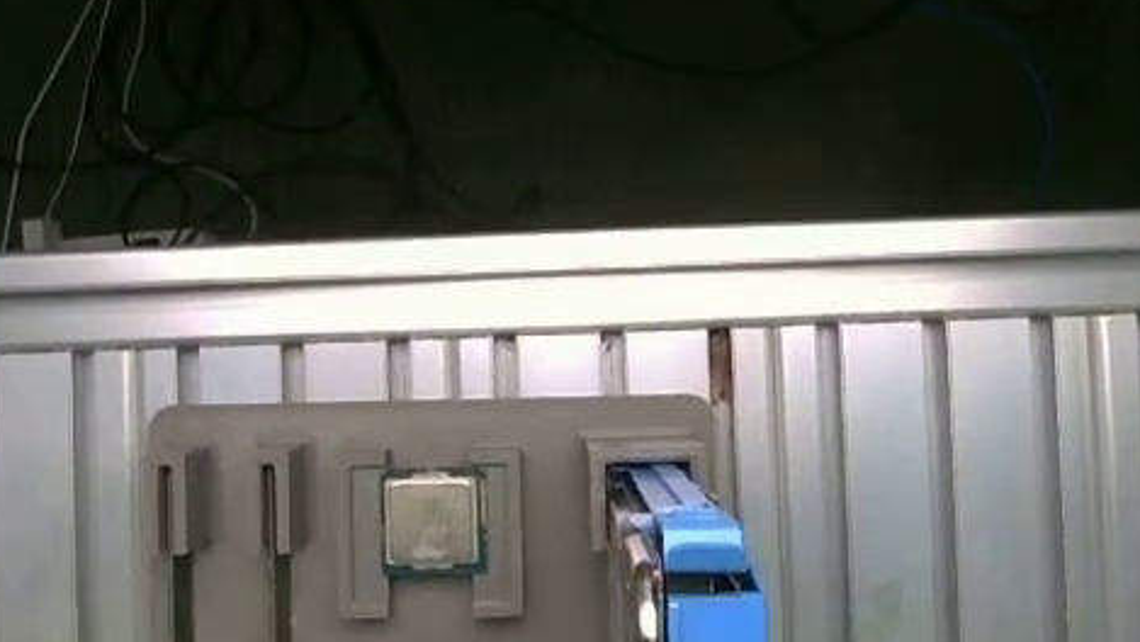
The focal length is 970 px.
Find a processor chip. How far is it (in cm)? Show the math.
Position in the image: (433, 528)
Edges: (432, 472), (432, 572)
Apparent span = 572 - 472 = 100 px
True span ≈ 3.5 cm
Depth = focal length · true span / apparent span = 970 · 3.5 / 100 = 34.0 cm
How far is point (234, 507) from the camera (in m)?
0.343
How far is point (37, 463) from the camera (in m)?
0.358
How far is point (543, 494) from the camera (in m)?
0.344
